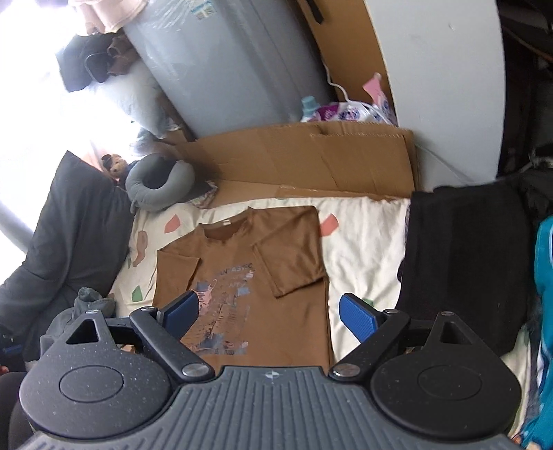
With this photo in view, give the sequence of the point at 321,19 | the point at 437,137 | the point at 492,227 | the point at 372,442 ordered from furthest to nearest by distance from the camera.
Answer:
the point at 321,19
the point at 437,137
the point at 492,227
the point at 372,442

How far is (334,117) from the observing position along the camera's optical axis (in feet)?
1.984

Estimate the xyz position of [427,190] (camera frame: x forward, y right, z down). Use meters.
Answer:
(0.552, 0.376, -0.113)

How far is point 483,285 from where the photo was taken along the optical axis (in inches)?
12.31

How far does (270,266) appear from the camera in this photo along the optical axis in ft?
2.120

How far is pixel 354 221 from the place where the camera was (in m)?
0.619

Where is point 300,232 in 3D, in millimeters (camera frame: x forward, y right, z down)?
(665, 66, -9)

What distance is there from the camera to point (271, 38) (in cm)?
56.7

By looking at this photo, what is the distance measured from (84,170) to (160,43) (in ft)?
1.957

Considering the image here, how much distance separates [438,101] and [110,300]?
3.681ft

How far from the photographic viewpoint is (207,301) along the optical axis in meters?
0.665

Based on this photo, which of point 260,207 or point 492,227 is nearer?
point 492,227

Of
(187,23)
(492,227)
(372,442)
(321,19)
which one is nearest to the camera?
(372,442)

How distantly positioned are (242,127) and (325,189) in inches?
13.28

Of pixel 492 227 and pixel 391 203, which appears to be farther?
pixel 391 203

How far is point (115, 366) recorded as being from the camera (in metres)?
0.051

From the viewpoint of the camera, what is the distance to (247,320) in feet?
1.898

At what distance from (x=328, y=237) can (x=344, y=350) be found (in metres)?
0.280

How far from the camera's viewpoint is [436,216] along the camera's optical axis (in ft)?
1.313

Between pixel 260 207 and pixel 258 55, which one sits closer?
pixel 258 55

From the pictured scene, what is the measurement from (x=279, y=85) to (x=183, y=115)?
0.428 metres

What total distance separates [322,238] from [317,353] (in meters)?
0.285

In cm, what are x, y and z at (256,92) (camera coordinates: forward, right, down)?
(64.9, -5.3, -40.7)
